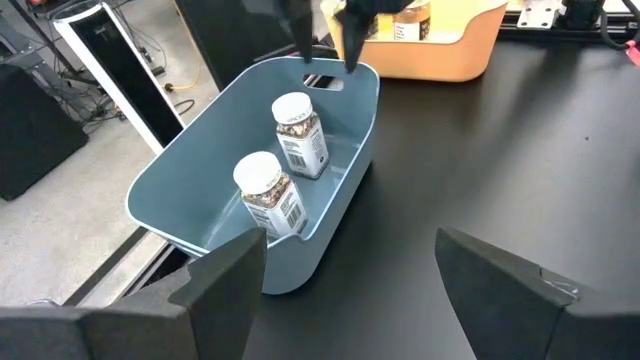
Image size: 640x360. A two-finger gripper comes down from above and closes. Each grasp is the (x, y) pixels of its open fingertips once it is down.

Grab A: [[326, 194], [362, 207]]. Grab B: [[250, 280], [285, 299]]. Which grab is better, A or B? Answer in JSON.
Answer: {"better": "A", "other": "misses"}

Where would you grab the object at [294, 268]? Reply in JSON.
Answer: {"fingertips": [[314, 210], [358, 224]]}

